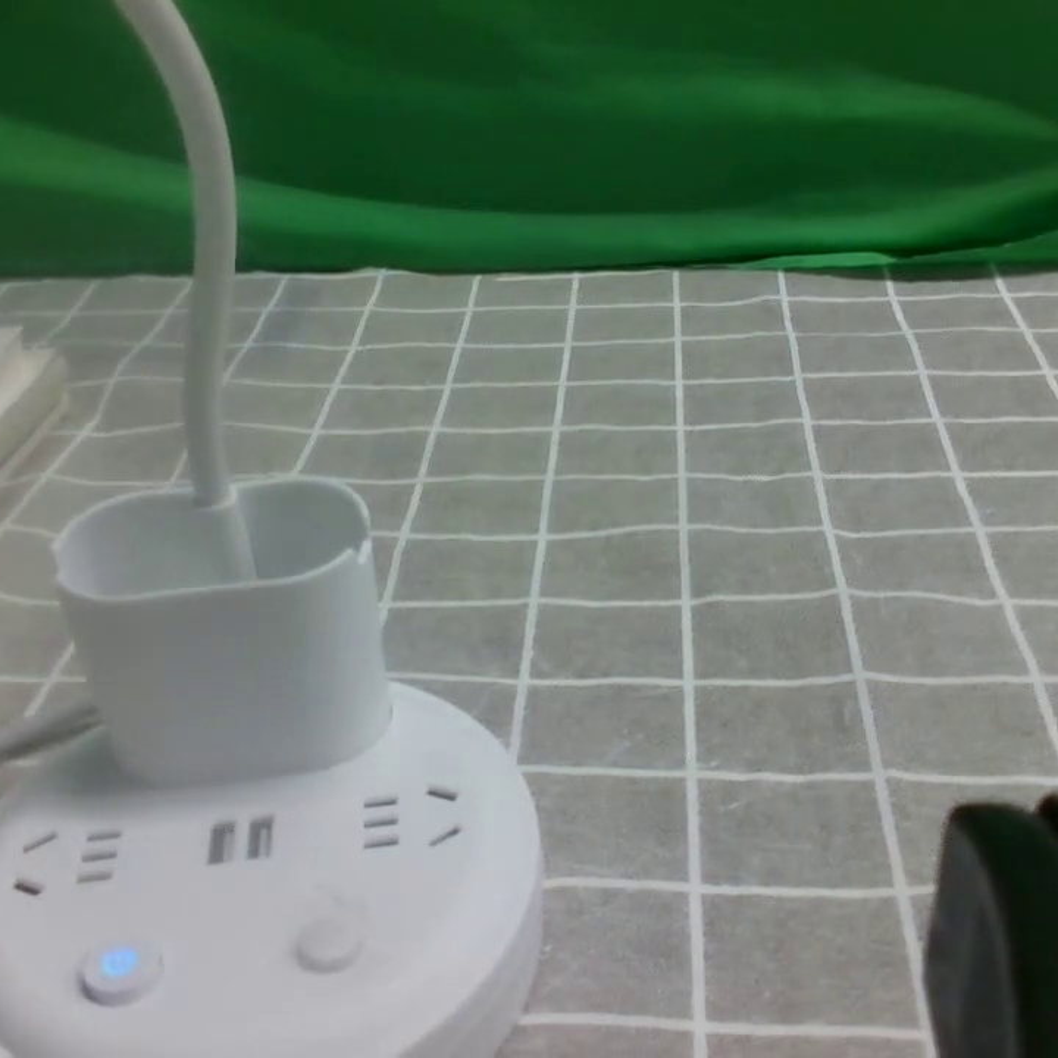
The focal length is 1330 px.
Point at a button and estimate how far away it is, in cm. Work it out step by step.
Location: (122, 967)
Edge pixels: (81, 980), (162, 967)
Span in pixels = √((162 - 81)² + (980 - 967)²) = 82 px
Physical span ≈ 1.6 cm
Distance from the camera = focal length · physical span / span in pixels = 1330 · 1.6 / 82 = 26.0 cm
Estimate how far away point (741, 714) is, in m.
0.362
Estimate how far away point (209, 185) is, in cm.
26.5
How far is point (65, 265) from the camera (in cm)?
66.3
